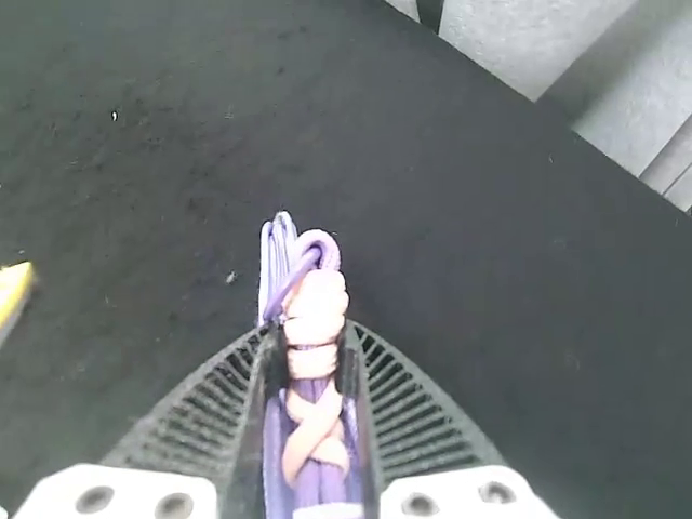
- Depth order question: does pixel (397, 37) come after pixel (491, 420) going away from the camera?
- yep
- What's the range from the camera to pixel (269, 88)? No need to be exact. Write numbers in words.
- four hundred fifteen millimetres
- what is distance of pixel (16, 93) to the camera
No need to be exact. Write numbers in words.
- three hundred ninety-seven millimetres
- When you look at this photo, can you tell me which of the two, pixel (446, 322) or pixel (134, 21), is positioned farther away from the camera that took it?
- pixel (134, 21)
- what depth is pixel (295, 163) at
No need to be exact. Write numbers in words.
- three hundred ninety-three millimetres
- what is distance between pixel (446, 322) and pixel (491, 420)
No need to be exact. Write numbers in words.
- seventy-three millimetres
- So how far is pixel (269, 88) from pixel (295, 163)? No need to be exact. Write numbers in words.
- seventy-five millimetres
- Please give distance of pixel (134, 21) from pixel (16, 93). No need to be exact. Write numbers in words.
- one hundred fourteen millimetres
